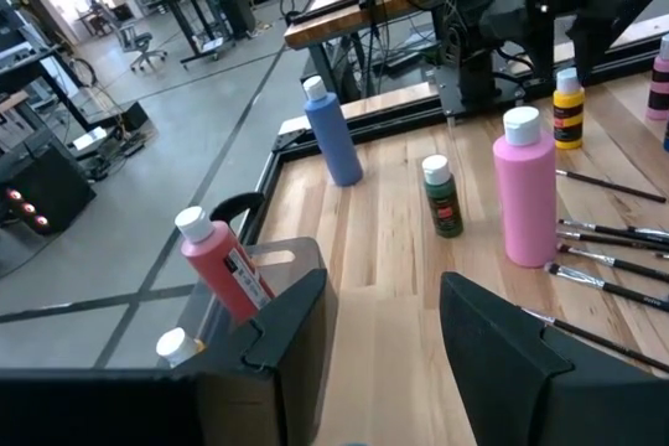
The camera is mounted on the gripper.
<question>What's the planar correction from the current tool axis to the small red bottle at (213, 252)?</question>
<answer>14.0cm to the left and 9.8cm down</answer>
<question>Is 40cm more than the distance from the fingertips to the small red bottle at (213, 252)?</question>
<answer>yes</answer>
